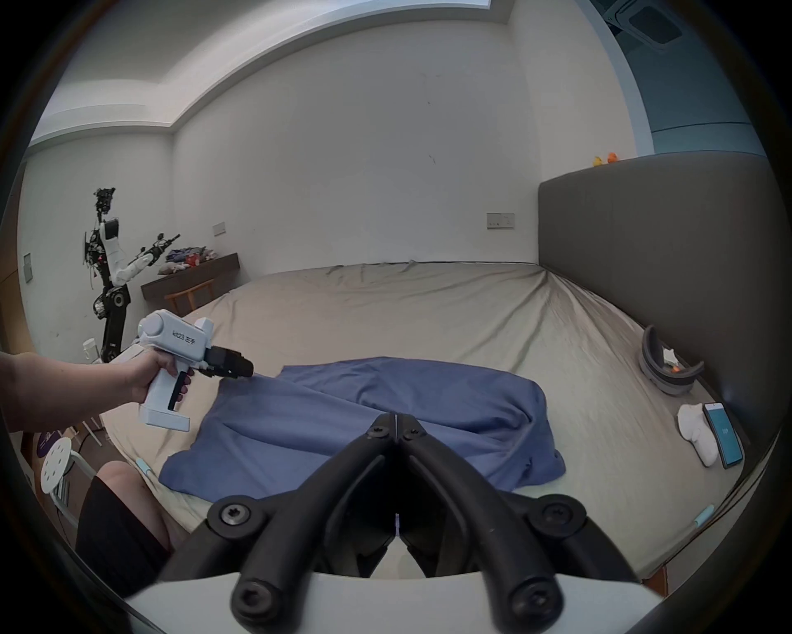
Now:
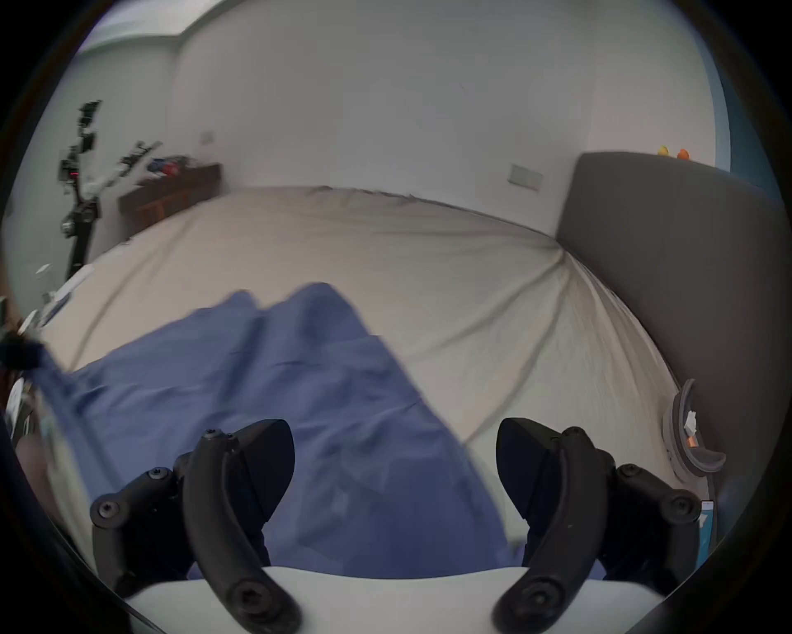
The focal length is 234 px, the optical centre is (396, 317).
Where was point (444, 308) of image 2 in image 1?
[463, 335]
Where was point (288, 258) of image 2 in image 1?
[349, 325]
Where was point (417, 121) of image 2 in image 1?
[403, 197]
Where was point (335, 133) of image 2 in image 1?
[339, 218]
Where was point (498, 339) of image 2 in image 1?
[501, 344]
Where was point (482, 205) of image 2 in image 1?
[471, 254]
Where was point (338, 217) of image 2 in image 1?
[366, 291]
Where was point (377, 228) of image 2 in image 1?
[400, 294]
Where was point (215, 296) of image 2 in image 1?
[310, 356]
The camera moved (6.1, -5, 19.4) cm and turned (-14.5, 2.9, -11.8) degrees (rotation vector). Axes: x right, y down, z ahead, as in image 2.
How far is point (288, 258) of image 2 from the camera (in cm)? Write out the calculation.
Match in image 1: (349, 325)
Lens distortion: too large to triangulate
Depth by eye ≈ 40.8 cm
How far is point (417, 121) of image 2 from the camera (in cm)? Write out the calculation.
Match in image 1: (403, 197)
Lens distortion: too large to triangulate
Depth by eye ≈ 86.6 cm
